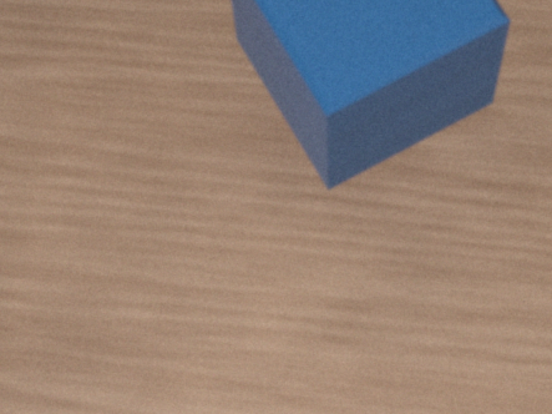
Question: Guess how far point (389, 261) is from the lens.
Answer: About 13.0 inches.

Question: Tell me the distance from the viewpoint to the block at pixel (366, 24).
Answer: About 12.0 inches.

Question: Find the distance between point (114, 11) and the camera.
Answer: Maybe 14.0 inches.

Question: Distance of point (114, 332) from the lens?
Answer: Point (114, 332) sits about 12.9 inches away.

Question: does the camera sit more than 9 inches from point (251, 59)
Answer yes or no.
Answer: yes

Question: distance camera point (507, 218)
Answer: About 13.1 inches.

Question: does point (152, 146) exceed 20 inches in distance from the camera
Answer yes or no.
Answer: no

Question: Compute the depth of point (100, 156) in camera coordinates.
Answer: 13.5 inches, roughly.

